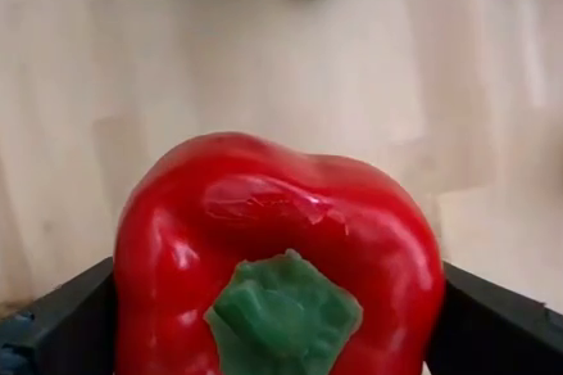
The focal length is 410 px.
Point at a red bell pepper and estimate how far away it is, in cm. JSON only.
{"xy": [277, 289], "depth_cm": 8.1}
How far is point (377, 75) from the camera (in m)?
0.34
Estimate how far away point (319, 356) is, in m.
0.08
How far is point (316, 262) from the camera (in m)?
0.08
